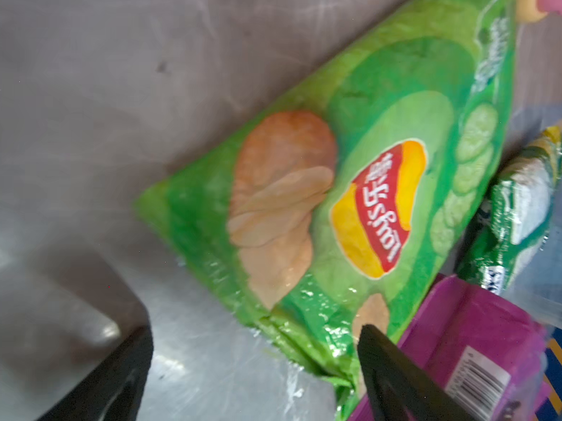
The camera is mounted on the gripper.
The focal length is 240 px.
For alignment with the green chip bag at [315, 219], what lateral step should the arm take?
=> Around 1.1 in right.
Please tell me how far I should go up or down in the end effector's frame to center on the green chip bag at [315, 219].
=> Looks like 1.2 in up.
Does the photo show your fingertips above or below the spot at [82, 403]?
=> The fingertips appear above the spot at [82, 403] in the photo.
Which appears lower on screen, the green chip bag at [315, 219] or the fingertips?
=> The fingertips are lower in the image.
